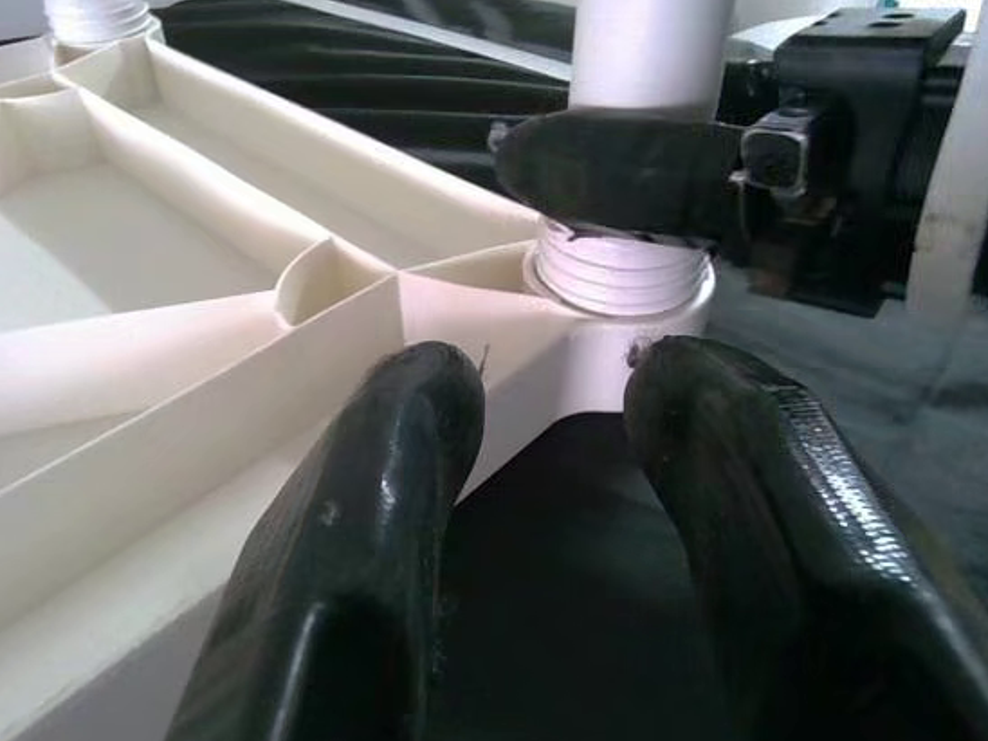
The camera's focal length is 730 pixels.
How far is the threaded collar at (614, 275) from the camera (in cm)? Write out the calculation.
Actual size ≈ 4.4 cm
Opposite edges: (527, 259), (690, 289)
Size in the image = √((690 − 527)² + (289 − 259)²) = 166 px
Distance from the camera = focal length × actual size / size in the image = 730 × 4.4 / 166 = 19.3 cm
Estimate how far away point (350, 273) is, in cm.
21.3
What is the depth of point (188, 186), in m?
0.258
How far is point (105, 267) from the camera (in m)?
0.245
